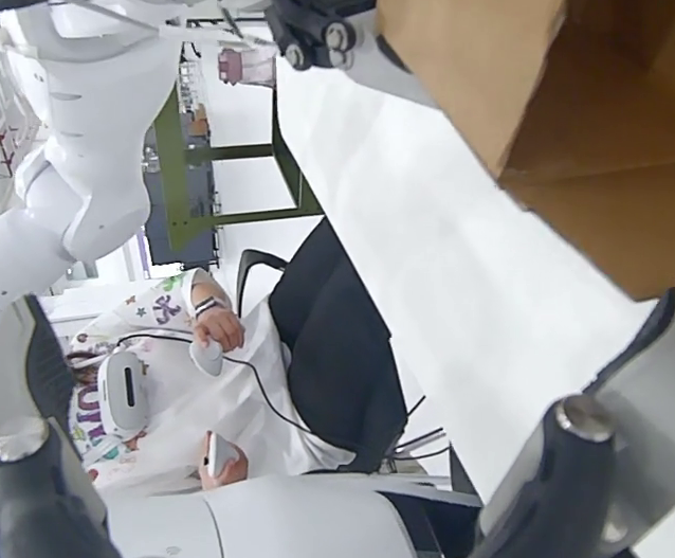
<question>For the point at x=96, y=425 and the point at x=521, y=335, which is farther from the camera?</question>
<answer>point at x=96, y=425</answer>
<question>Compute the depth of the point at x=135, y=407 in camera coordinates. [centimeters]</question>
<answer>91.0</answer>
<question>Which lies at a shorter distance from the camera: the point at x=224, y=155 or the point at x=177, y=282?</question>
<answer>point at x=177, y=282</answer>
